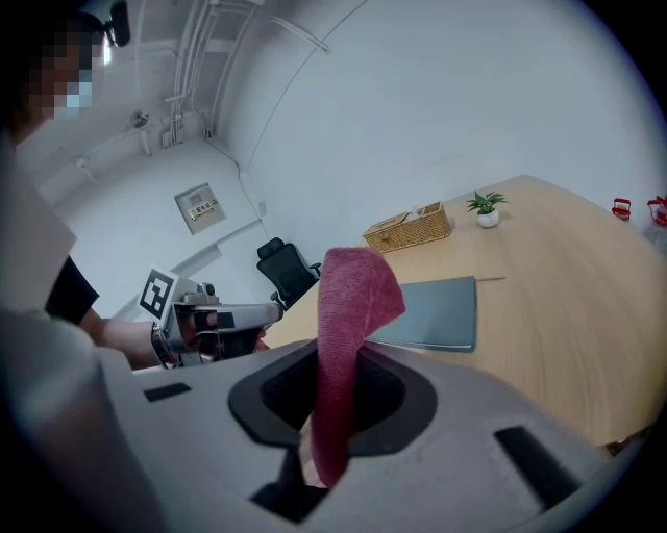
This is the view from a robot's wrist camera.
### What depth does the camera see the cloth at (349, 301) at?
About 93 mm from the camera.

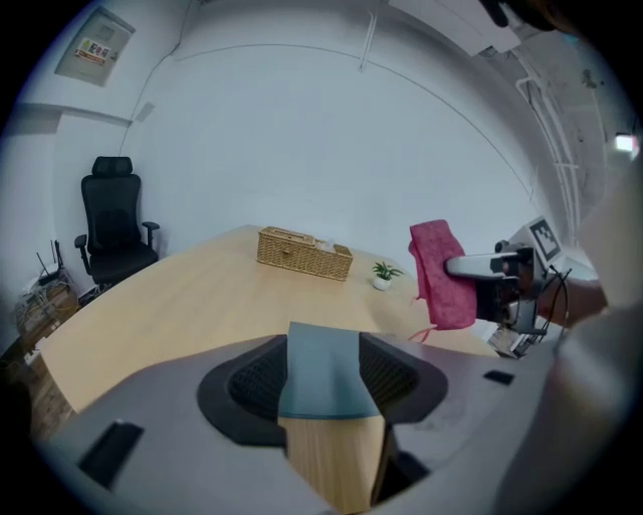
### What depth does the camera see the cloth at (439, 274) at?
About 171 mm from the camera.

